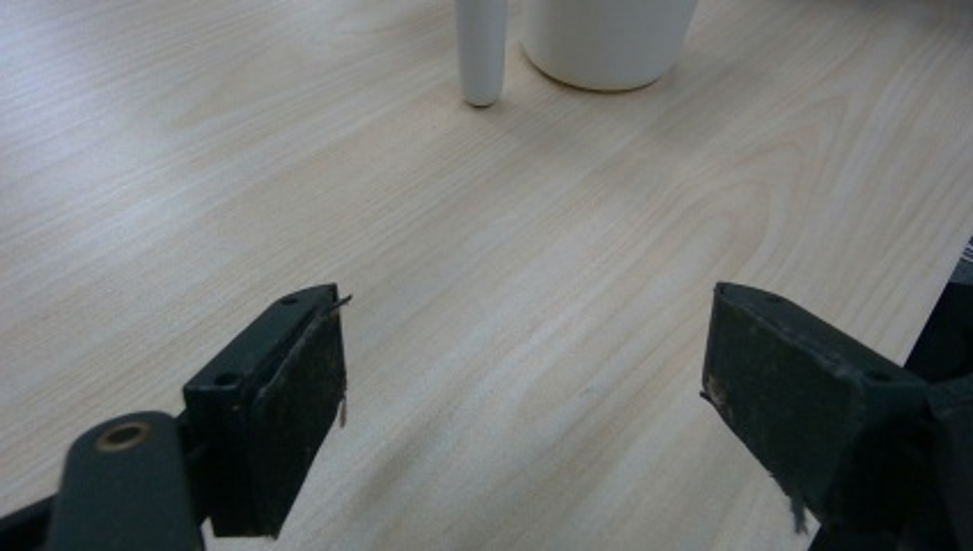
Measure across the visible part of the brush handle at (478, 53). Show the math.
Physical span: about 1.7 cm
Endpoints: (457, 53), (503, 53)
Span in the image = 503 - 457 = 46 px
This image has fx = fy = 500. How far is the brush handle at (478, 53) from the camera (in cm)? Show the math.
Depth = focal length * physical span / span in the image = 500 * 1.7 / 46 = 18.5 cm
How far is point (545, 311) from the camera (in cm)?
14.8
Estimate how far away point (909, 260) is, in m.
0.161
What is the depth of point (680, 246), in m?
0.163
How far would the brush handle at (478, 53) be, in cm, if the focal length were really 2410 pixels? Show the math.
Depth = focal length * physical span / span in the image = 2410 * 1.7 / 46 = 89.1 cm
